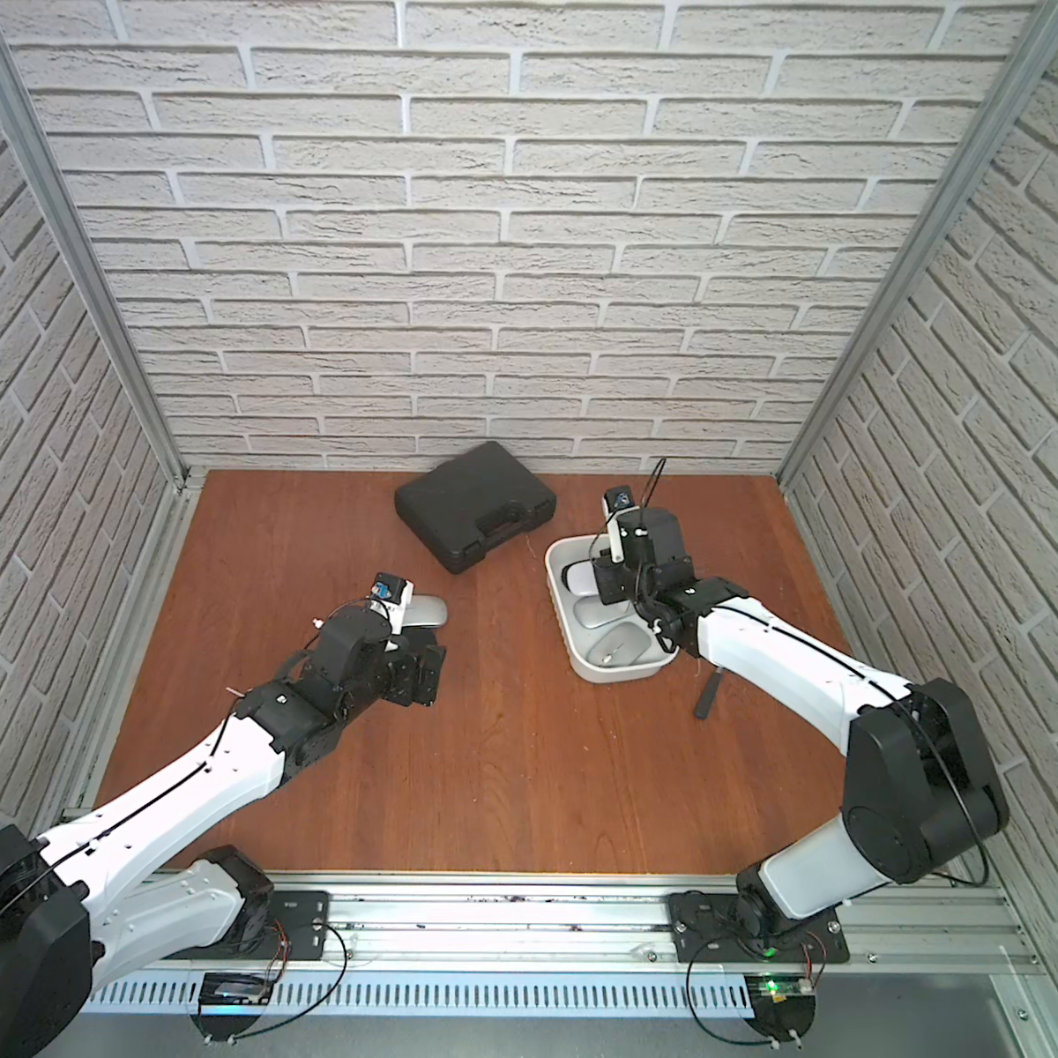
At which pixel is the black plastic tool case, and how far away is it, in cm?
(463, 505), 111.7 cm
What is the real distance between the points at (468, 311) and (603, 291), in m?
0.210
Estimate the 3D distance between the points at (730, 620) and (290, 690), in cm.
42.5
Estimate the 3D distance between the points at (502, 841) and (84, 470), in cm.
79.9
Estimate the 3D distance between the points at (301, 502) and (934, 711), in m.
0.972
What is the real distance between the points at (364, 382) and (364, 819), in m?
0.698
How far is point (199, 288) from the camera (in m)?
0.981
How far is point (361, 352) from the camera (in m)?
1.068
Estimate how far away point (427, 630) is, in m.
1.004
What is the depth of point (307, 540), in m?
1.130
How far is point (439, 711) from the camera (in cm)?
93.0
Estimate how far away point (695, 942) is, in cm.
74.3
